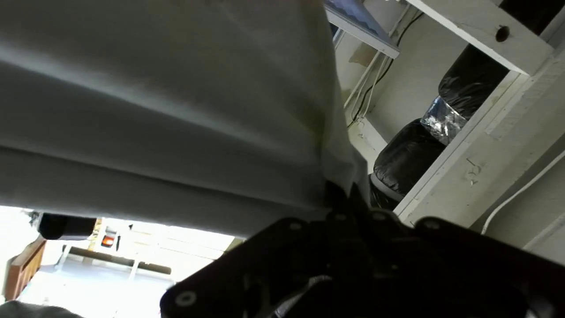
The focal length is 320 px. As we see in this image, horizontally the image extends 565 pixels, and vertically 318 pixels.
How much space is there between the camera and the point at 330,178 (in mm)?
158

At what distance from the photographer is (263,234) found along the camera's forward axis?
4.53 inches

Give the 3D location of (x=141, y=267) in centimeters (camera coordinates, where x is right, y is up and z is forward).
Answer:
(-116.5, -87.5, 265.0)

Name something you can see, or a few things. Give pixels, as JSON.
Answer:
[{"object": "towel", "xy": [167, 111]}]

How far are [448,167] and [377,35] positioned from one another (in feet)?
2.325

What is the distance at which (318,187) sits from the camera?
0.172 meters

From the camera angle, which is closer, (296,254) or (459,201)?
(296,254)

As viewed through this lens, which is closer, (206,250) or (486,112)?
(486,112)

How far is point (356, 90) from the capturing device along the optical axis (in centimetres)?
231.5

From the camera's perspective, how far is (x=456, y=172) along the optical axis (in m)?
1.128

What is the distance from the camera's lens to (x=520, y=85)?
0.961 meters

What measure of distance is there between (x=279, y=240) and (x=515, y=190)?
141.1 centimetres

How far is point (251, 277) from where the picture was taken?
0.096 meters

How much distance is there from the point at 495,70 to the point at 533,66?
0.532 ft

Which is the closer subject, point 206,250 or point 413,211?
point 413,211

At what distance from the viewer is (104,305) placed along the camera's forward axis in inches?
99.14

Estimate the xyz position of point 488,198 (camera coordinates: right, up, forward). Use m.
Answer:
(0.749, -0.137, 1.191)

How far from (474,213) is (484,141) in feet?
1.016
